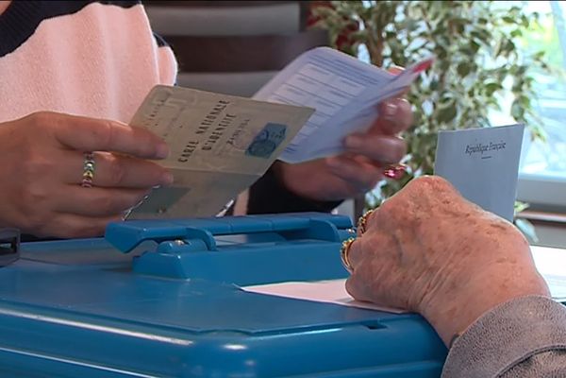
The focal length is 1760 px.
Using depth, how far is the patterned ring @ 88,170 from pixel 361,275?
About 253 mm
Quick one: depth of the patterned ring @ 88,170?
About 1055 mm
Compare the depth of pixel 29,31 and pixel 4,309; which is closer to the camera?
Pixel 4,309
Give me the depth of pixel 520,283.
About 823 mm
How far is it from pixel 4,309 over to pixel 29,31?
About 434 mm
